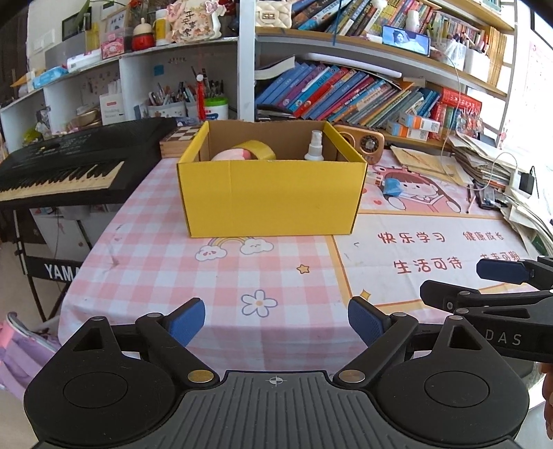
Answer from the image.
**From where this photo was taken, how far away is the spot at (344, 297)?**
29 centimeters

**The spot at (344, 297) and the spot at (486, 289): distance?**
25 centimeters

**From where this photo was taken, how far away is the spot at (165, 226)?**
38 centimeters

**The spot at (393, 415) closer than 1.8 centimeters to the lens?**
no

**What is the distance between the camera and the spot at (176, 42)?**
51 centimeters

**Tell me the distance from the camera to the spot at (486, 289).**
30 centimeters

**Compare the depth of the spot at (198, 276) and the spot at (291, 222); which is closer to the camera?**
the spot at (198, 276)

